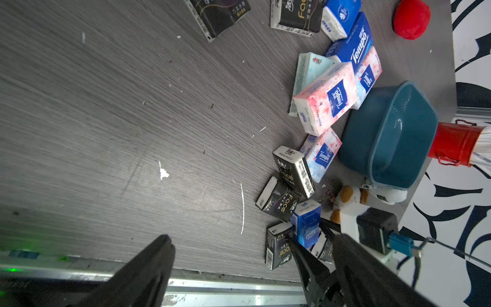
Gripper-to-pink Tempo pack at (330, 96) alignment offset, please.
right by 90 mm / up by 50 mm
Give the fingertip-relative position of the red plush apple, gripper frame.
right by 275 mm / up by 148 mm / forward by 289 mm
Tool tip moves 90 mm along its heading. Still short of the pink Tempo pack at (330, 96) afterwards? Return a boolean.
true
Distance from the jaw tips to the teal storage box at (391, 129) along the approach axis?
305 mm
Which way must you shift to be aligned with the teal storage box at (391, 129): left or right?
right
